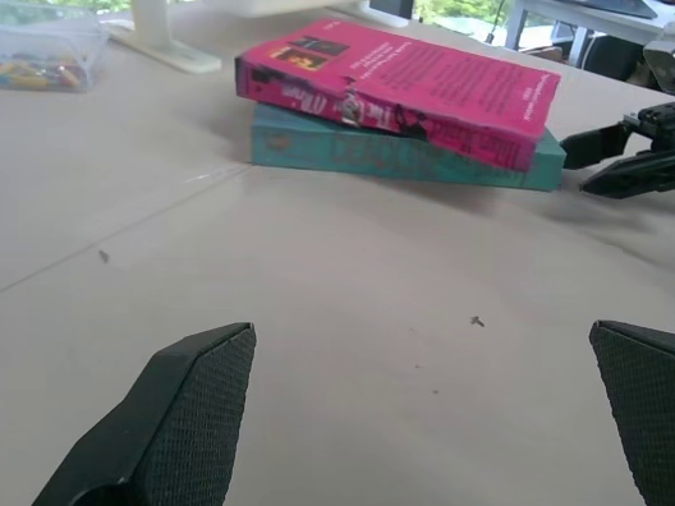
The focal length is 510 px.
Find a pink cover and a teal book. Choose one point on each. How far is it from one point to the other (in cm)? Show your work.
Pink cover: pixel (481, 107), depth ≈ 35.9 cm
Teal book: pixel (290, 139), depth ≈ 35.0 cm
Difference across the image ≈ 13.7 cm
Depth difference = 35.9 - 35.0 = 0.9 cm
Straight-line distance = sqrt(difference across the image^2 + depth difference^2) = sqrt(13.7^2 + 0.9^2) = 13.7 cm
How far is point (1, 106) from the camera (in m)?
0.37
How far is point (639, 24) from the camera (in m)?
1.10
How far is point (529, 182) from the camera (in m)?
0.38
